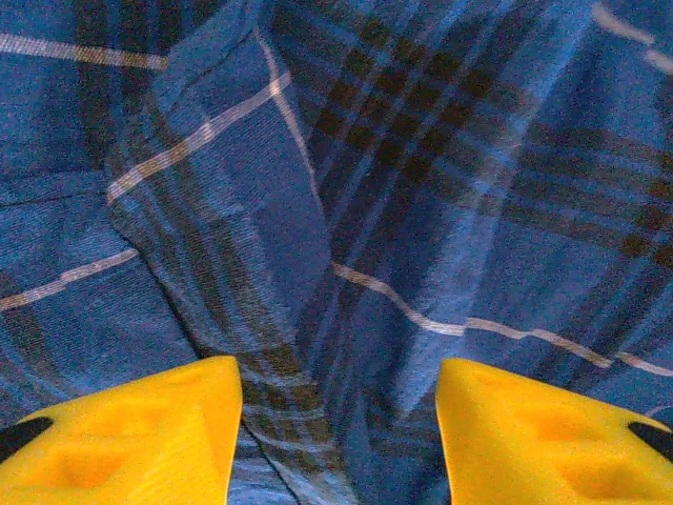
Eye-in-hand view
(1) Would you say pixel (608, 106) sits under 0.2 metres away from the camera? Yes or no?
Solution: yes
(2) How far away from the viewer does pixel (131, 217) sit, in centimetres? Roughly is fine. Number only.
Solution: 10
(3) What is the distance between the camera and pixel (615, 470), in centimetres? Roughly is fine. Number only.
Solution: 6
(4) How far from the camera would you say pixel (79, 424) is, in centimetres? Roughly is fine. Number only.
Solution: 6
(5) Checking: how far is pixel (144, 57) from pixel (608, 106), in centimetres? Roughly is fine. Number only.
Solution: 14
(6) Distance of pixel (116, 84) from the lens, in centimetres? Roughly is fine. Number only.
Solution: 11
